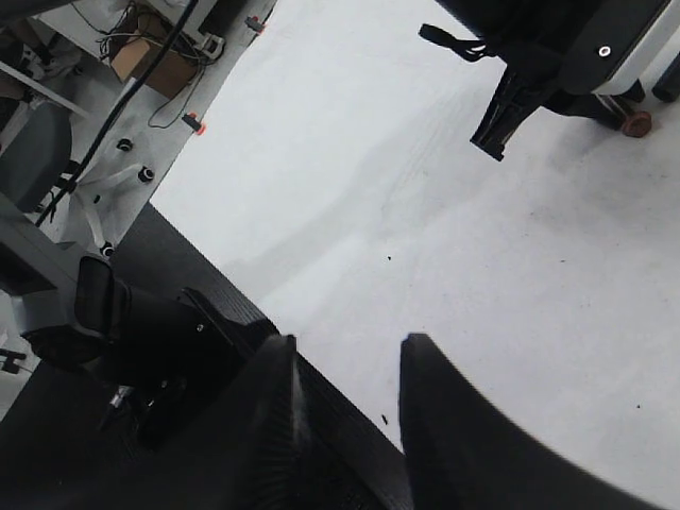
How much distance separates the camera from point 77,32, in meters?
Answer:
2.414
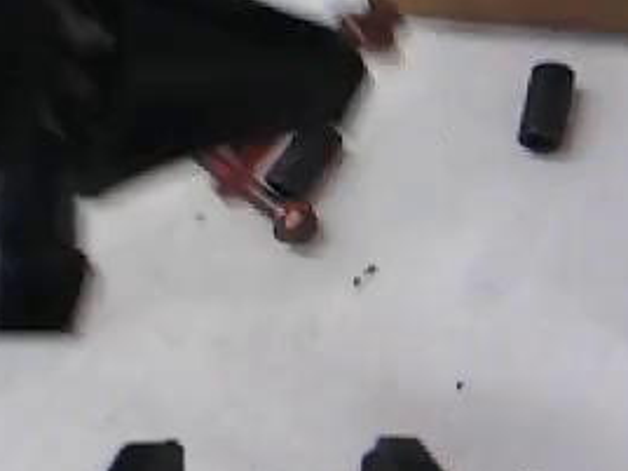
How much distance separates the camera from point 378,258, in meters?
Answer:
0.472
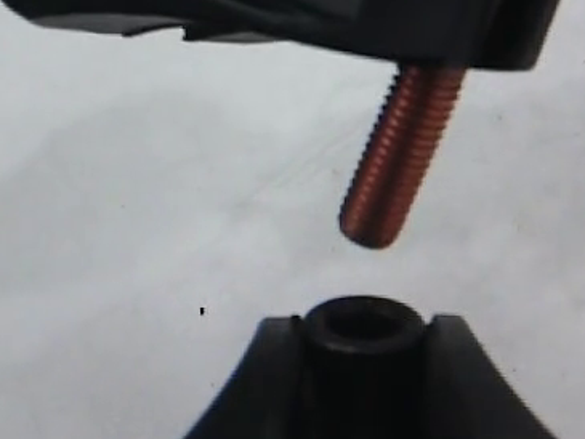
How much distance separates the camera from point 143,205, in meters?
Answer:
0.410
